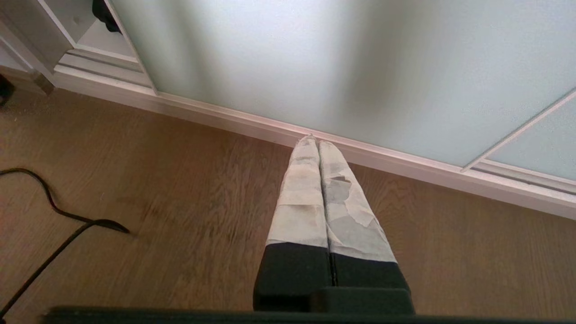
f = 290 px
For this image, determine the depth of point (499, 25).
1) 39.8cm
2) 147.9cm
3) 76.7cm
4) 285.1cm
1) 39.8cm
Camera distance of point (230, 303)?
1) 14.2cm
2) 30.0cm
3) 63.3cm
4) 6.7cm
3) 63.3cm
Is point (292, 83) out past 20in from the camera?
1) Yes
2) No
1) Yes
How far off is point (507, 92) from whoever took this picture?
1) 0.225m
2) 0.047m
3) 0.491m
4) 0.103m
3) 0.491m
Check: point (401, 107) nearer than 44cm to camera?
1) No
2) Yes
1) No
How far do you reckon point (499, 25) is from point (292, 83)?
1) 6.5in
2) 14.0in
2) 14.0in
